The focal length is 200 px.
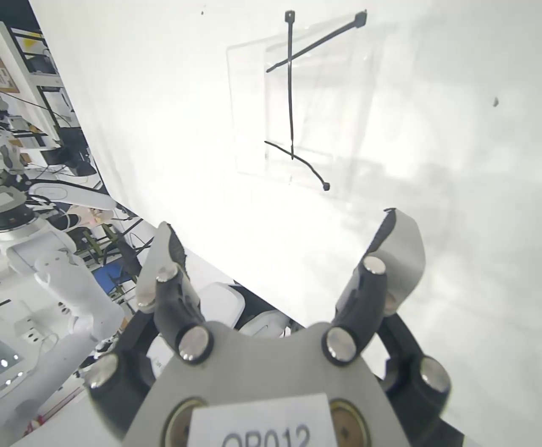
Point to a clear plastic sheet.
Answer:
[250,127]

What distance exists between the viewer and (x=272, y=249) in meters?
0.26

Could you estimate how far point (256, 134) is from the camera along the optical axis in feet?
0.66

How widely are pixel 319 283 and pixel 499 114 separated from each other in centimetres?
19.9

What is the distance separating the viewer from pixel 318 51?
0.463 feet

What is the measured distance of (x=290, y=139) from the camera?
0.18 meters

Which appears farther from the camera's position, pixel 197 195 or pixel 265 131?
pixel 197 195

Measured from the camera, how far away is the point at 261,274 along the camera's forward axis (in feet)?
0.97

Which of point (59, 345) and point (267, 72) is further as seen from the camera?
point (59, 345)

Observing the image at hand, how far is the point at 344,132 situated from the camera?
0.500 ft

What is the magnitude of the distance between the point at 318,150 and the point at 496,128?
106 mm

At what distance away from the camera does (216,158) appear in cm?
25.5

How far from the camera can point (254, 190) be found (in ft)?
0.78

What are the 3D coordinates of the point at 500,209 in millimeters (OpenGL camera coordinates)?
(141, 3, -118)

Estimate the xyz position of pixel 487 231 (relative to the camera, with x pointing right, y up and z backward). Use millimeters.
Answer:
(141, -12, -125)

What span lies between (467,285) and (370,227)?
0.254ft

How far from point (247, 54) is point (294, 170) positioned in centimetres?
11.3

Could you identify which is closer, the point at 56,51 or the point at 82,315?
the point at 56,51
